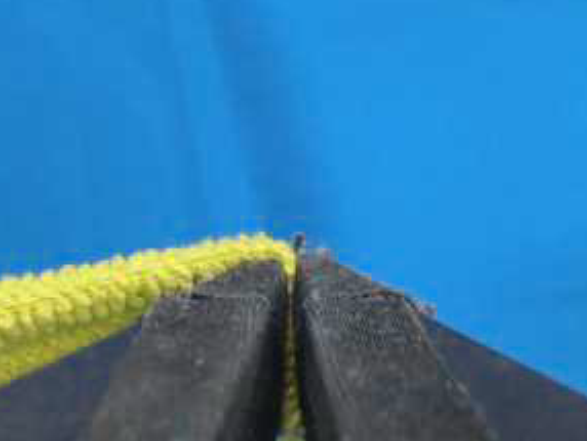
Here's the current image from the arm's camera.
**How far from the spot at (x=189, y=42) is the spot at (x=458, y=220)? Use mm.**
Around 92 mm

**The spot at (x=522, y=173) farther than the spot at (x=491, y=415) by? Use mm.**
Around 247 mm

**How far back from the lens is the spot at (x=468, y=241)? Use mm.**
Around 329 mm

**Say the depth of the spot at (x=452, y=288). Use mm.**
Around 323 mm

